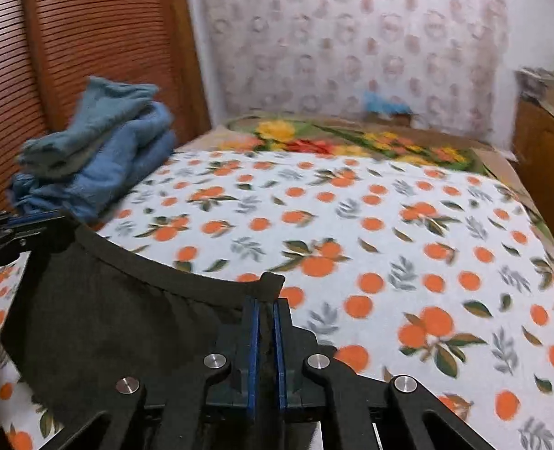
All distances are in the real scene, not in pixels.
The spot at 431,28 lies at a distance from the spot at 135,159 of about 1928 millimetres.
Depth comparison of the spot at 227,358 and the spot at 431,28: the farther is the spot at 431,28.
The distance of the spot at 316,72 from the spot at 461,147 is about 1160 millimetres.
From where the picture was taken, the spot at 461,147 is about 1078 millimetres away.
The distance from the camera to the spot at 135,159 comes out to 376 millimetres.
